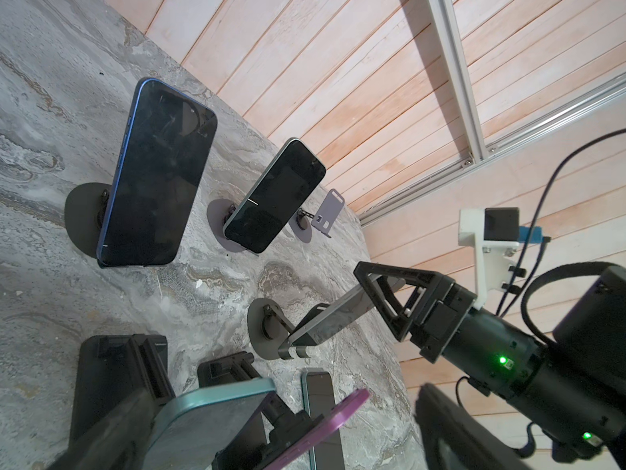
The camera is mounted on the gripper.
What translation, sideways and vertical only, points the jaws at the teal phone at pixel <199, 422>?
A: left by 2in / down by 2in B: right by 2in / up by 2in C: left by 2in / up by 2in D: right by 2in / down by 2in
A
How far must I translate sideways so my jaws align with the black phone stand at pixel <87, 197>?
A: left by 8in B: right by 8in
A
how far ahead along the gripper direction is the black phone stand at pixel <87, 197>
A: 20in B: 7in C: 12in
B
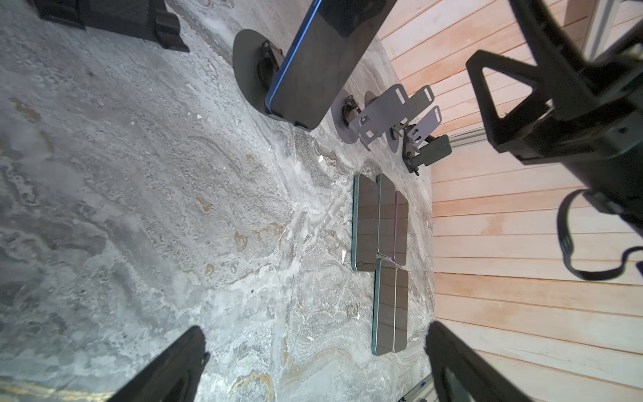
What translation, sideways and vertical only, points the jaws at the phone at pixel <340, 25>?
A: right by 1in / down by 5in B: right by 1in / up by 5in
B
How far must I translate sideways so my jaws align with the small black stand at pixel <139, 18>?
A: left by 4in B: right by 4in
A
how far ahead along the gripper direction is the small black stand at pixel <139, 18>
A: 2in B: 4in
B
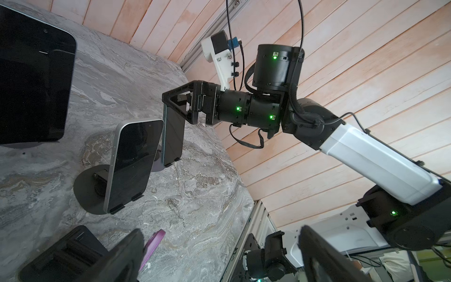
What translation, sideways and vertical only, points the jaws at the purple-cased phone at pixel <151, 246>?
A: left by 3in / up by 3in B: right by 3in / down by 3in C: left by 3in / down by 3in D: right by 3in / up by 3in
C
